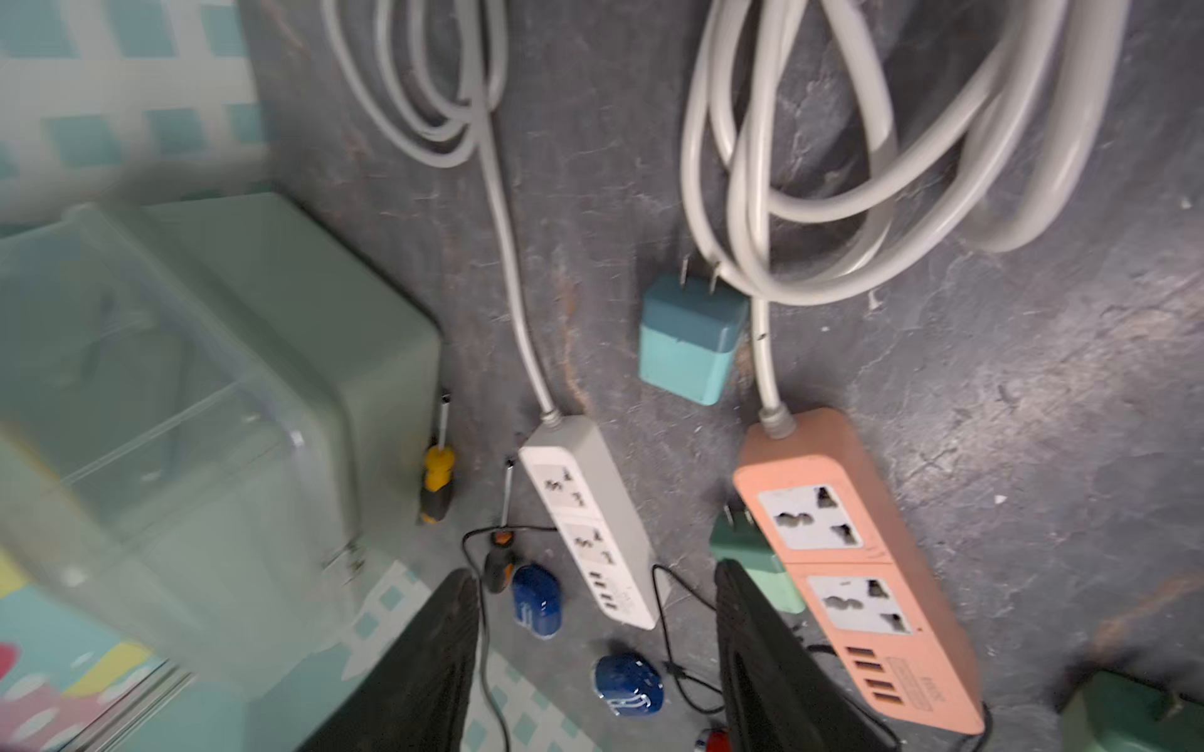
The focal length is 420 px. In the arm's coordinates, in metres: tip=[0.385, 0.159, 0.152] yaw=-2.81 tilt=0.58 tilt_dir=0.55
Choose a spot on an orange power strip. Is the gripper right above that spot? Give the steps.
Orange power strip: pixel (809, 484)
Going straight down, the gripper lands at: (754, 339)
Error right in the picture ≈ 0.038 m
Error up in the picture ≈ -0.045 m
Picture right, in the arm's axes = (cos(yaw), sin(yaw)) = (cos(-2.81), sin(-2.81)) = (-0.946, -0.326)
Picture up, in the arm's axes = (-sin(yaw), cos(yaw)) = (0.326, -0.946)
Move = error right · picture right + error up · picture up = 0.038 · (-0.946, -0.326) + (-0.045) · (0.326, -0.946) = (-0.051, 0.030) m
New position = tip + move = (0.385, 0.159) + (-0.051, 0.030) = (0.334, 0.189) m
Length of the move = √((-0.051)² + 0.030²) = 0.059 m
Lined up (within 0.02 m)? 0.059 ≥ 0.02, so no
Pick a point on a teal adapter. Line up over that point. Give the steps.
Teal adapter: pixel (691, 322)
Going straight down, the gripper lands at: (754, 339)
Error right in the picture ≈ -0.023 m
Error up in the picture ≈ 0.010 m
Picture right, in the arm's axes = (cos(yaw), sin(yaw)) = (cos(-2.81), sin(-2.81)) = (-0.946, -0.326)
Picture up, in the arm's axes = (-sin(yaw), cos(yaw)) = (0.326, -0.946)
Move = error right · picture right + error up · picture up = -0.023 · (-0.946, -0.326) + 0.010 · (0.326, -0.946) = (0.025, -0.002) m
New position = tip + move = (0.385, 0.159) + (0.025, -0.002) = (0.410, 0.157) m
Length of the move = √(0.025² + (-0.002)²) = 0.025 m
Lined up already (within 0.02 m)? 0.025 ≥ 0.02, so no
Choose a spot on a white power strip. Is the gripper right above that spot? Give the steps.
White power strip: pixel (566, 455)
Going straight down, the gripper lands at: (754, 339)
Error right in the picture ≈ -0.092 m
Error up in the picture ≈ -0.097 m
Picture right, in the arm's axes = (cos(yaw), sin(yaw)) = (cos(-2.81), sin(-2.81)) = (-0.946, -0.326)
Picture up, in the arm's axes = (-sin(yaw), cos(yaw)) = (0.326, -0.946)
Move = error right · picture right + error up · picture up = -0.092 · (-0.946, -0.326) + (-0.097) · (0.326, -0.946) = (0.055, 0.122) m
New position = tip + move = (0.385, 0.159) + (0.055, 0.122) = (0.440, 0.281) m
Length of the move = √(0.055² + 0.122²) = 0.134 m
Lined up (within 0.02 m)? 0.134 ≥ 0.02, so no
